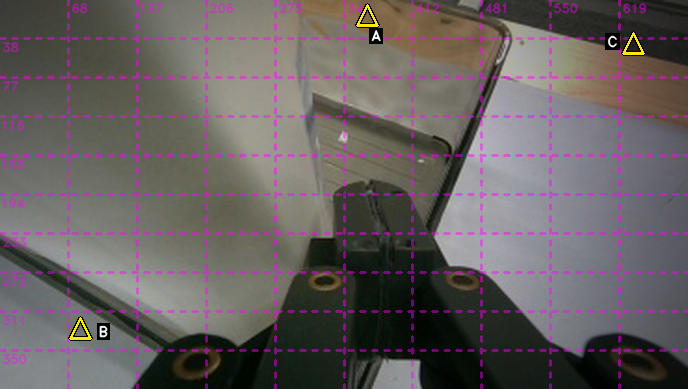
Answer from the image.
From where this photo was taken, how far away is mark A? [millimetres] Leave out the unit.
179

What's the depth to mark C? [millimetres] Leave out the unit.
1218

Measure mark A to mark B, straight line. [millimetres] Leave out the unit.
185

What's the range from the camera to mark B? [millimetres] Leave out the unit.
169

